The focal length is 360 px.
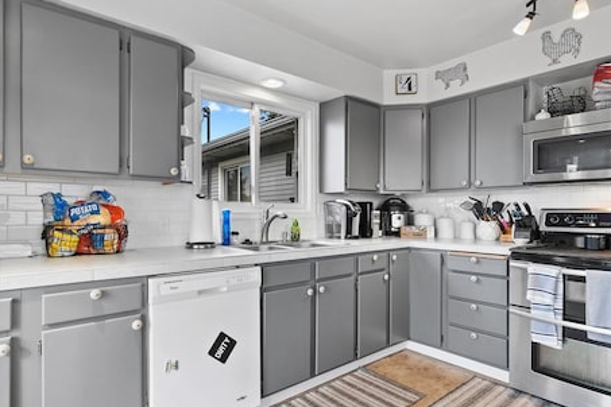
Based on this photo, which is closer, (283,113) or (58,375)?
(58,375)

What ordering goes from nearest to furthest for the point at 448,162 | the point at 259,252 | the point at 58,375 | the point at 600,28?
the point at 58,375 → the point at 259,252 → the point at 600,28 → the point at 448,162

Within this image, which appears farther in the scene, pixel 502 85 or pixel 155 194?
pixel 502 85

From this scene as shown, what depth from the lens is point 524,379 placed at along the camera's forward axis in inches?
99.2

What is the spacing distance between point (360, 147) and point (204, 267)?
2074mm

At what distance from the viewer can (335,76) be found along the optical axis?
3.12 m

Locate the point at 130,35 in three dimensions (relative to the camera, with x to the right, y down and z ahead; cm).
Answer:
(-100, -95, 198)

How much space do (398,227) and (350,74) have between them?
60.9 inches

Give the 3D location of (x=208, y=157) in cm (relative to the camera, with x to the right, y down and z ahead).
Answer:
(-77, -36, 275)

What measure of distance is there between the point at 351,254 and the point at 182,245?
1236 mm

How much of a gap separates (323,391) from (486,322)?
1.32 m

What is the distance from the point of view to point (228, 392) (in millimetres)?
1941

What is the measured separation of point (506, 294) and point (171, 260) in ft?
7.61

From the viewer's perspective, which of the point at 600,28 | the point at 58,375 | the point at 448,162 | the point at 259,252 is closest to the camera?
the point at 58,375

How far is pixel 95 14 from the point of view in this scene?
6.05ft

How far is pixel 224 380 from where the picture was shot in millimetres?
1921

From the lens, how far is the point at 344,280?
2.65 meters

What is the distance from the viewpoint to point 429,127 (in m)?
3.60

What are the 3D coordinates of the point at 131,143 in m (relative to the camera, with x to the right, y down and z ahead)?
(-1.00, -0.34, 1.98)

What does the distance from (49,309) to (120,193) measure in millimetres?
993

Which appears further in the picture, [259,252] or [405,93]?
[405,93]

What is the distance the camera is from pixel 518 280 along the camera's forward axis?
8.44 ft

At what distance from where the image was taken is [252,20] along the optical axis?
8.30ft
